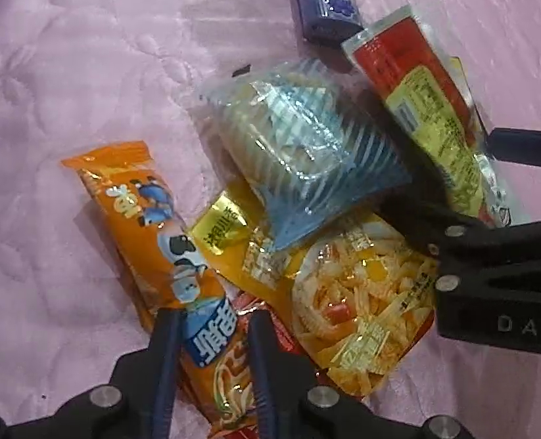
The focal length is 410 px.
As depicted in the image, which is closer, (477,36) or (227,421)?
(227,421)

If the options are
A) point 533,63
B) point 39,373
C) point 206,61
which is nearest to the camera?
point 39,373

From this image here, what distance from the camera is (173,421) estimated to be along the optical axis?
120 mm

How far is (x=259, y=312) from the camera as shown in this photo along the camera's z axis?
0.375ft

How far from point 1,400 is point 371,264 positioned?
5.42 inches

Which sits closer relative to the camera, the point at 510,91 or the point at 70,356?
the point at 70,356

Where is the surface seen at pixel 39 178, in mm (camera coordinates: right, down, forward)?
(-82, -15, 126)

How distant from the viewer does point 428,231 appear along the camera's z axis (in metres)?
0.138

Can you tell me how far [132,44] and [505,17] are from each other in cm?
29.5

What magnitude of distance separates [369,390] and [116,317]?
90 mm

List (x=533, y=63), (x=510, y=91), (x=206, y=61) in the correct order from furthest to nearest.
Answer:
(x=533, y=63), (x=510, y=91), (x=206, y=61)

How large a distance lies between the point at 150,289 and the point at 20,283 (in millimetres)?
48

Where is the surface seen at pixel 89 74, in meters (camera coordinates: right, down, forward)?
(-0.071, -0.059, 0.142)

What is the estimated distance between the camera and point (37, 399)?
0.350 feet

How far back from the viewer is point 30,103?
0.430 ft

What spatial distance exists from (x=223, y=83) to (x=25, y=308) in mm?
114

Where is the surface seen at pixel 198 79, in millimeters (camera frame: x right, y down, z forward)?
(-29, -57, 156)

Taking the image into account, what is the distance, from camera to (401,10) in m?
0.166

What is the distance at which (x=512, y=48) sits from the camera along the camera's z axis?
24.8 centimetres

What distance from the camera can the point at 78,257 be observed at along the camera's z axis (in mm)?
124

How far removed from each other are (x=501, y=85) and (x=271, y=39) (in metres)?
0.164

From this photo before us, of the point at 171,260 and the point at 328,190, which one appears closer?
the point at 171,260

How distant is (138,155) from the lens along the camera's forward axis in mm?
124
